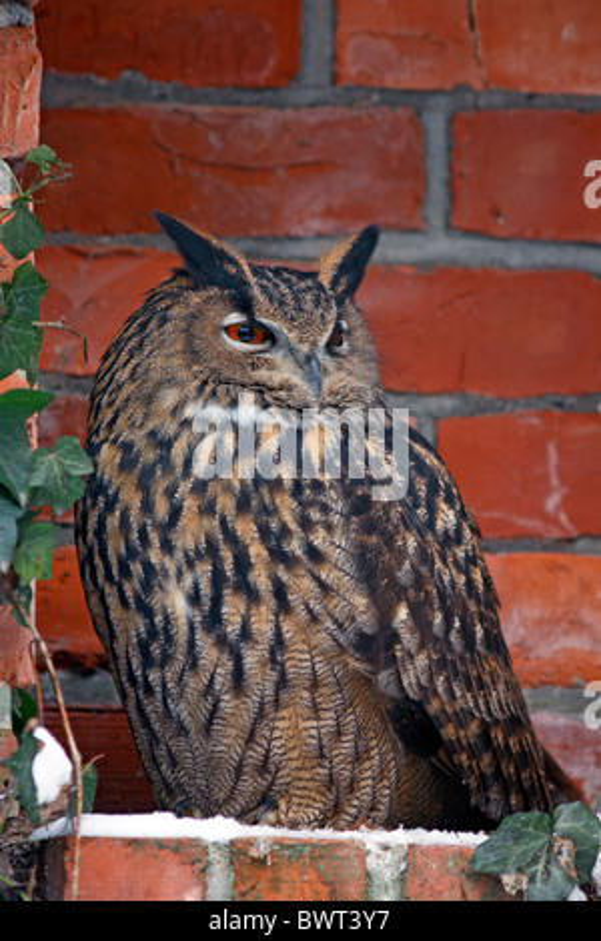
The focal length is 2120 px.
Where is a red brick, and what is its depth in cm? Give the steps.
Position in the image: (237, 171)
Opposite edges: (45, 139), (421, 171)
Apparent span = √((421 − 45)² + (171 − 139)²) = 377 px
Real span ≈ 29.5 cm
Depth = focal length × real span ÷ apparent span = 2120 × 29.5 ÷ 377 = 165.9 cm
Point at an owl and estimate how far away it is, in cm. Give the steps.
Position in the image: (293, 567)
Opposite edges: (161, 219), (395, 825)
Apparent span = √((395 − 161)² + (825 − 219)²) = 650 px
Real span ≈ 43.0 cm
Depth = focal length × real span ÷ apparent span = 2120 × 43.0 ÷ 650 = 140.2 cm
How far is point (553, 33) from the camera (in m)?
1.652
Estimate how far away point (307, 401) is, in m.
1.443
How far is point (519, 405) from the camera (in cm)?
167.9
